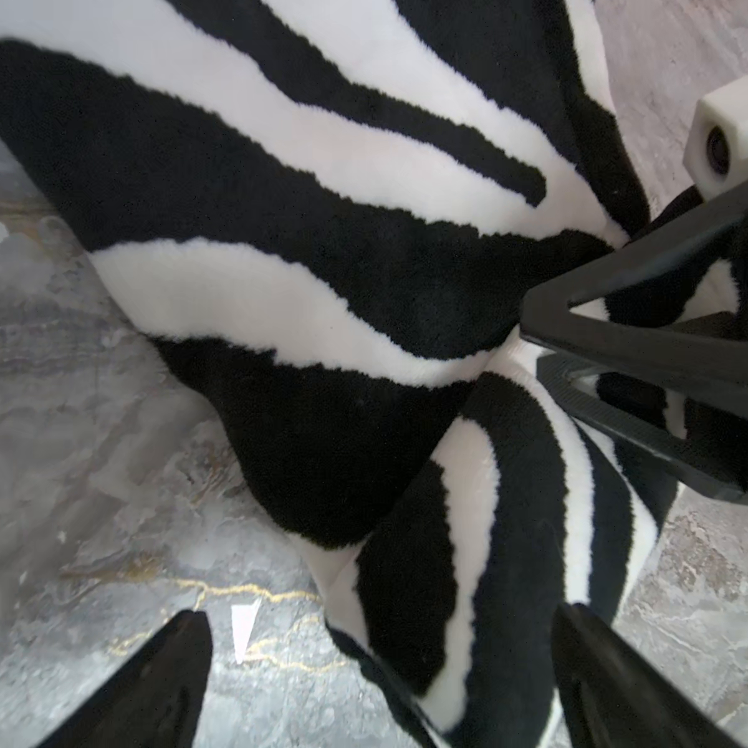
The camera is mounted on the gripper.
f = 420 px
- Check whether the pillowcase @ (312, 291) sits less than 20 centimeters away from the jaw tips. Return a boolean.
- True
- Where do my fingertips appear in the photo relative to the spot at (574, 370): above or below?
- Below
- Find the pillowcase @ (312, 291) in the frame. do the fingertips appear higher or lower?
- Lower
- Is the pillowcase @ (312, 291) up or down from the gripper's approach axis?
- Up
